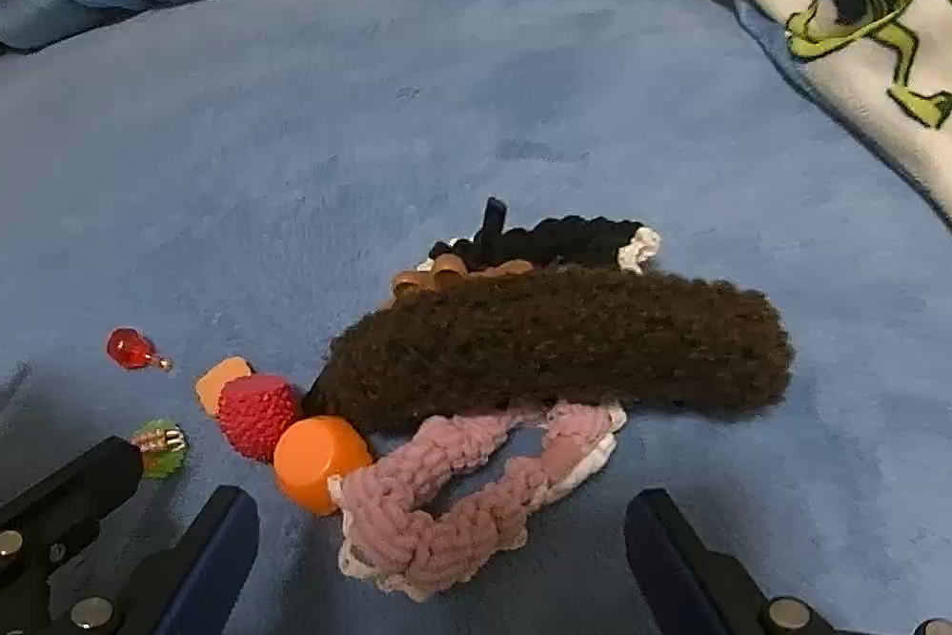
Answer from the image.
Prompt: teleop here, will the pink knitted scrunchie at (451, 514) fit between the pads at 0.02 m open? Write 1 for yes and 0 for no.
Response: 0

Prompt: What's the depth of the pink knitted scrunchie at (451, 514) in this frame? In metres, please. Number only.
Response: 0.127

